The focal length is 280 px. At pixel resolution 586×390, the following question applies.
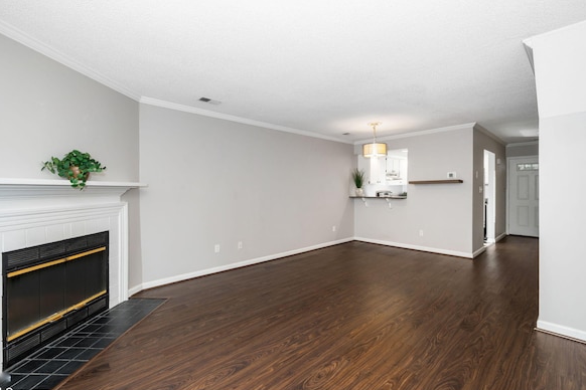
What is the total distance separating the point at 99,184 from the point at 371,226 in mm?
5440

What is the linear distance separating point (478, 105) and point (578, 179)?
2.06 meters

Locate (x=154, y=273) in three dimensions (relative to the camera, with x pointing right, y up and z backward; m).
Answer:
(-1.82, -1.05, -3.80)

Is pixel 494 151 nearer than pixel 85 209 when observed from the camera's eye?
No

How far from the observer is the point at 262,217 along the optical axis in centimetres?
503

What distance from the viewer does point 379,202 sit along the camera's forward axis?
652 cm

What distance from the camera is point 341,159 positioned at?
670cm

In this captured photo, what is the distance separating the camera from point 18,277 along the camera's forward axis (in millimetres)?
2236

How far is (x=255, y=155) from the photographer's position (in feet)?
16.1

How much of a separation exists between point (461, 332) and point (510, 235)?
6.77 metres

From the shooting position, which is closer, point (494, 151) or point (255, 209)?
point (255, 209)

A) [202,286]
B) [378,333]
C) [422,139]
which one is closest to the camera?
[378,333]

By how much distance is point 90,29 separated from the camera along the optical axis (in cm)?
221

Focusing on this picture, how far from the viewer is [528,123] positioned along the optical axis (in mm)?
5054

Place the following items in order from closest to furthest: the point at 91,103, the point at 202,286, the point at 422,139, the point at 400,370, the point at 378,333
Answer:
1. the point at 400,370
2. the point at 378,333
3. the point at 91,103
4. the point at 202,286
5. the point at 422,139

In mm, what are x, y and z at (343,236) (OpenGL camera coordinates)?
(1232, -1005, -6766)

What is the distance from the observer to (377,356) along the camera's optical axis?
7.10 ft

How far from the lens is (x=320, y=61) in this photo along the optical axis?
268 cm

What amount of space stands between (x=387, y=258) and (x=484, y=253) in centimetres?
211

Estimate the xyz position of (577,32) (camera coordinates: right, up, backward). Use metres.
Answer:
(2.15, 1.23, -2.08)

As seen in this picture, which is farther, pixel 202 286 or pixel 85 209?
pixel 202 286

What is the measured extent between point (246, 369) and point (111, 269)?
2093 mm

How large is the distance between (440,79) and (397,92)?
1.74 ft
